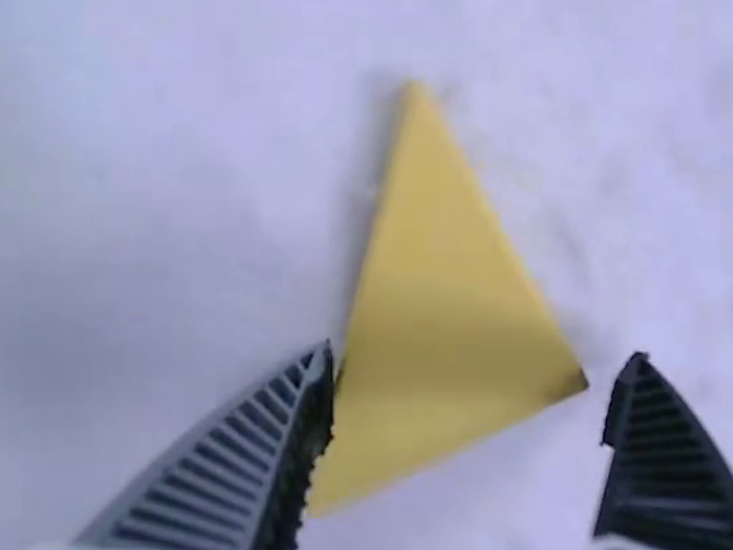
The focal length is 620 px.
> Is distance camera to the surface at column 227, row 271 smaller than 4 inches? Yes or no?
no
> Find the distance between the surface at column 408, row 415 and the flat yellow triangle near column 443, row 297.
The distance from the surface at column 408, row 415 to the flat yellow triangle near column 443, row 297 is 1 inch.
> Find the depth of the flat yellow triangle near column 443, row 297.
Relative to the camera, the flat yellow triangle near column 443, row 297 sits at a depth of 5 inches.
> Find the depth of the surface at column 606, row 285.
The distance from the camera to the surface at column 606, row 285 comes out to 5 inches.
